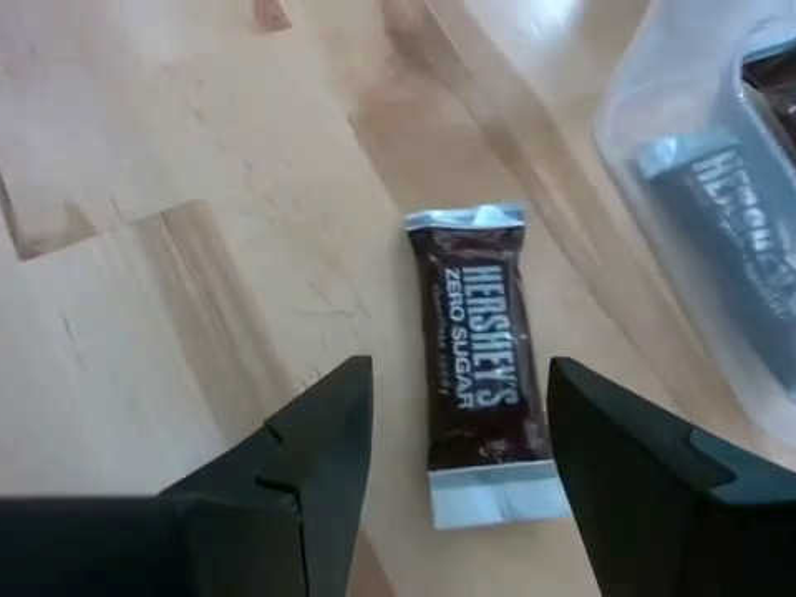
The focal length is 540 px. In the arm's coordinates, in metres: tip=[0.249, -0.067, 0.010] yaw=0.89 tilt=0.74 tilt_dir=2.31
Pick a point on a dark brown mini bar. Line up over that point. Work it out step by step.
Dark brown mini bar: at (473, 373)
Going straight down, the gripper lands at: (456, 405)
Error right in the image ≈ 0.004 m
Error up in the image ≈ 0.007 m
Image right, in the arm's axes = (cos(yaw), sin(yaw)) = (cos(0.89), sin(0.89)) = (0.629, 0.777)
Image up, in the arm's axes = (-sin(yaw), cos(yaw)) = (-0.777, 0.629)
Move = error right * image right + error up * image up = 0.004 * (0.629, 0.777) + 0.007 * (-0.777, 0.629) = (-0.003, 0.008) m
New position = tip + move = (0.249, -0.067) + (-0.003, 0.008) = (0.246, -0.059) m
Length of the move = sqrt((-0.003)^2 + 0.008^2) = 0.009 m
Lined up to begin with (within 0.02 m)? 0.009 < 0.02, so yes
